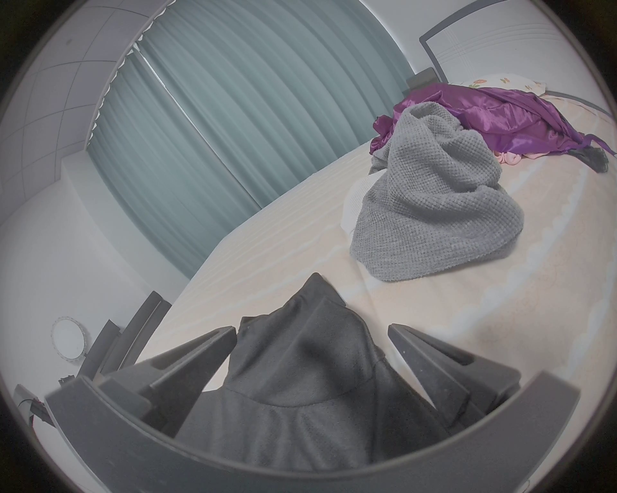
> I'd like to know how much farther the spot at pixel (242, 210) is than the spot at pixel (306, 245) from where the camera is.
118.2 cm.
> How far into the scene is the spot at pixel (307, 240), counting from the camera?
31.6 cm.
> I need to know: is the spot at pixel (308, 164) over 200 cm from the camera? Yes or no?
No.
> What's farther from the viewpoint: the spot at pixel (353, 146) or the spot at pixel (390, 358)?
The spot at pixel (353, 146).
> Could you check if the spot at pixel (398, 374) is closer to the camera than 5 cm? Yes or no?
No.
